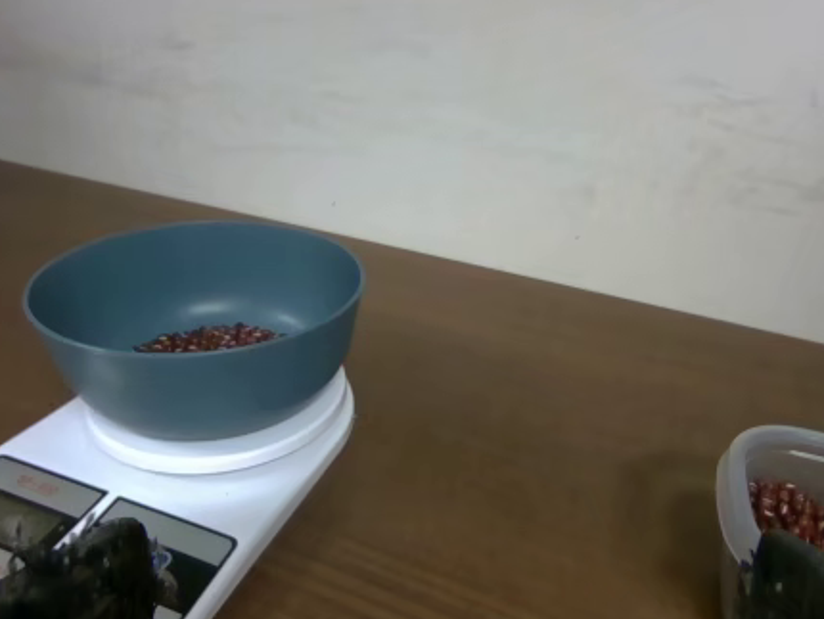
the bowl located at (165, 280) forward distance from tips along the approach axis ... 29.7 cm
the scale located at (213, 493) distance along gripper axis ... 17.2 cm
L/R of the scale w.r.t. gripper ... left
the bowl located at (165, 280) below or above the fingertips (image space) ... above
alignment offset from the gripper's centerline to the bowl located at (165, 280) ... left by 18.6 cm and down by 6.4 cm
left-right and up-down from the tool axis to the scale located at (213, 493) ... left by 12.1 cm and down by 13.0 cm
